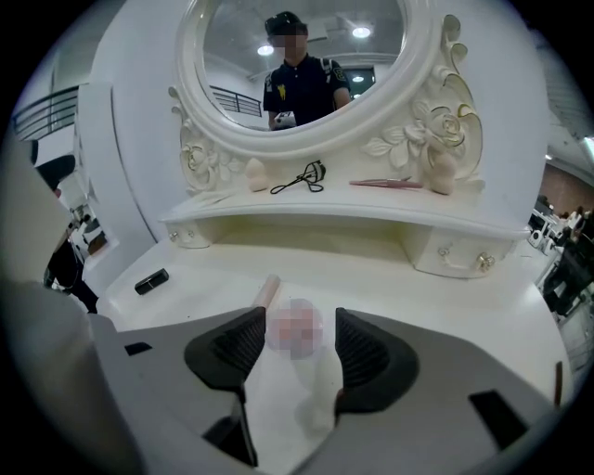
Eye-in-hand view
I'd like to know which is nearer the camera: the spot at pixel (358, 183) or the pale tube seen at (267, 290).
The pale tube seen at (267, 290), by the look of it.

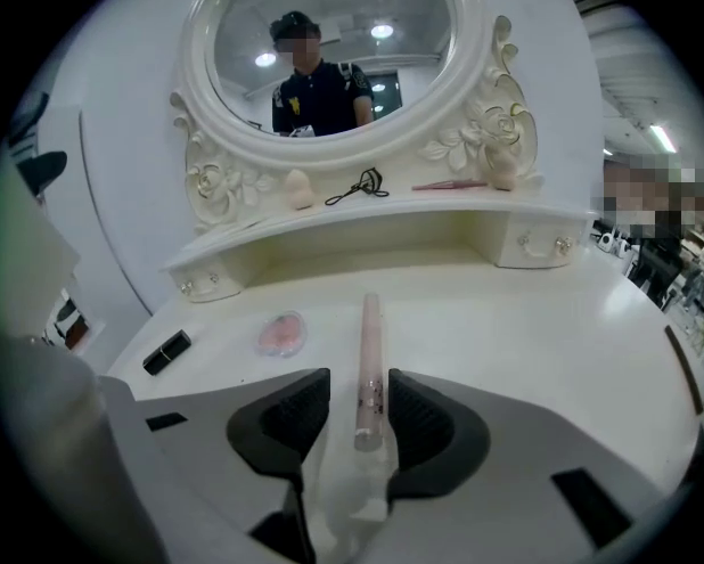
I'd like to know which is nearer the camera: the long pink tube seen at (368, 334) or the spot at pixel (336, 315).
The long pink tube seen at (368, 334), by the look of it.

